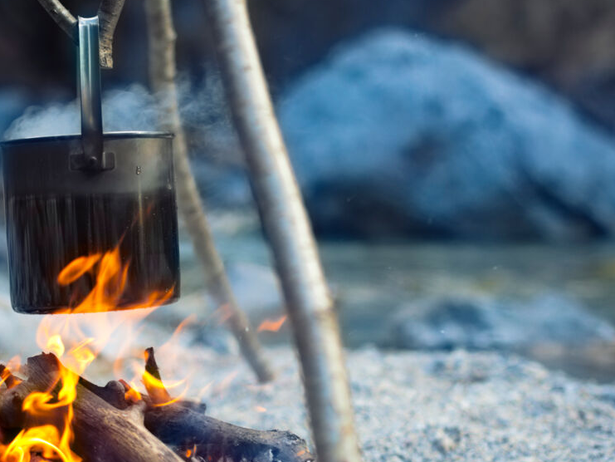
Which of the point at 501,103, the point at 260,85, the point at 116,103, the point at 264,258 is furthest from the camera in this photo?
the point at 501,103

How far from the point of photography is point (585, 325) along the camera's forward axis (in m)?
5.20

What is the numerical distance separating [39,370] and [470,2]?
48.3ft

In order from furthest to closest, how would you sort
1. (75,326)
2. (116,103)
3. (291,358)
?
(116,103)
(291,358)
(75,326)

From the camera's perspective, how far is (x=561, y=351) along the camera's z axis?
488 centimetres

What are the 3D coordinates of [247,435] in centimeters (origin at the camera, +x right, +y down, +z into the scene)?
(-14, 49, 198)

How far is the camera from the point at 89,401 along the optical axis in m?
1.86

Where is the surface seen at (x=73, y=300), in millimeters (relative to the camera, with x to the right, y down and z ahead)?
(-505, 150, 1778)

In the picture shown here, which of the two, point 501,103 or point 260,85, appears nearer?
point 260,85

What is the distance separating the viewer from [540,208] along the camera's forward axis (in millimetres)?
10419

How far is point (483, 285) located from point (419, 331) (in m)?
2.16

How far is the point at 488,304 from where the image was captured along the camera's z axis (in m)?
5.31

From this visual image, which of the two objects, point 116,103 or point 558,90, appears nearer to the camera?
point 116,103

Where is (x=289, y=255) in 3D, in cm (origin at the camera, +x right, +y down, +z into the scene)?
(-3, 5, 158)

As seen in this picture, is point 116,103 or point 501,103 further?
point 501,103

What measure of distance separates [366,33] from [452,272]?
30.2ft

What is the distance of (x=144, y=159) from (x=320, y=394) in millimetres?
665

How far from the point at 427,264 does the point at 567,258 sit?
149cm

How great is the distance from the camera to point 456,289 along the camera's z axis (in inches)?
272

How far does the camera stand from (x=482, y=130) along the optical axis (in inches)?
417

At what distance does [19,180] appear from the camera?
1809 mm

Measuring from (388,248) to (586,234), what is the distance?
2.61 m

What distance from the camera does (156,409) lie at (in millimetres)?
2018
